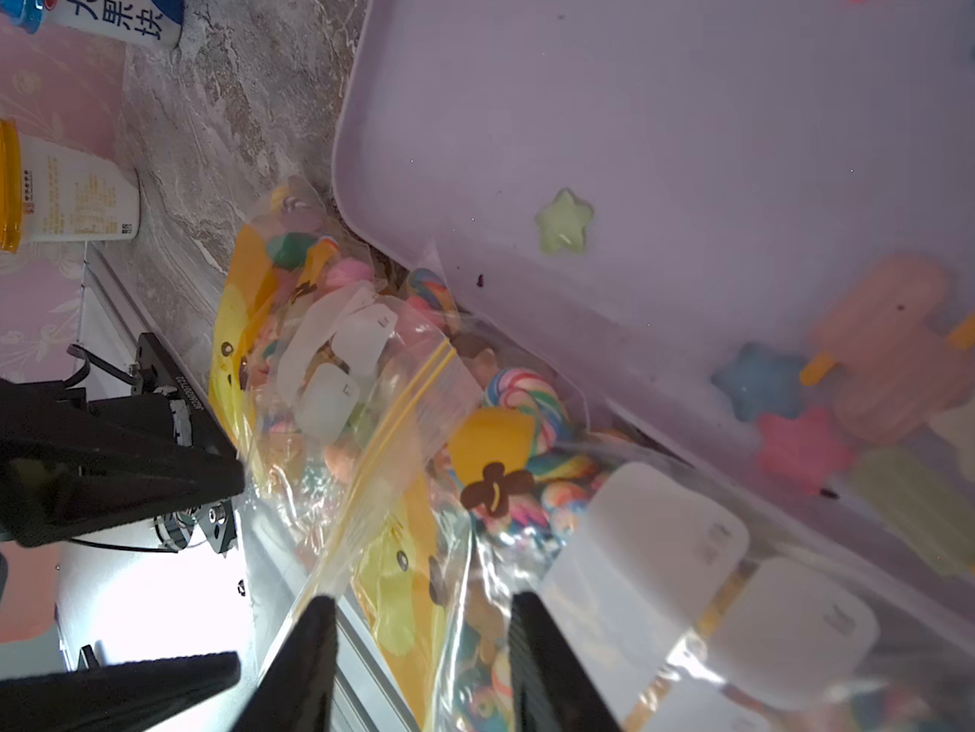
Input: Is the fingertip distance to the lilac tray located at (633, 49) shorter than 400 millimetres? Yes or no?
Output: Yes
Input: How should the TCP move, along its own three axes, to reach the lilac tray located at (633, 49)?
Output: 68 millimetres right / 92 millimetres up / 120 millimetres forward
